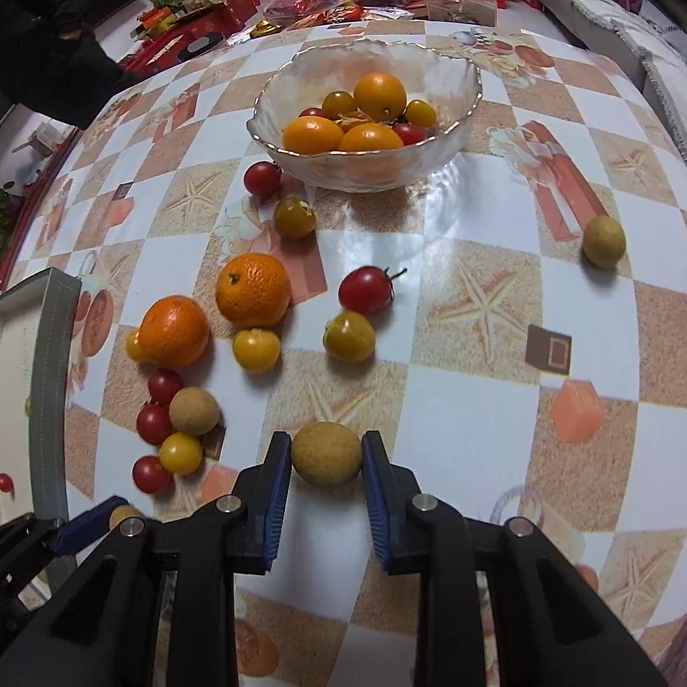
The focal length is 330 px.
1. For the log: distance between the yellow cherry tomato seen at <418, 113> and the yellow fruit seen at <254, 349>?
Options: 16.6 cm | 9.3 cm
16.6 cm
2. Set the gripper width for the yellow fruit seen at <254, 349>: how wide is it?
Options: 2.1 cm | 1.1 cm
2.1 cm
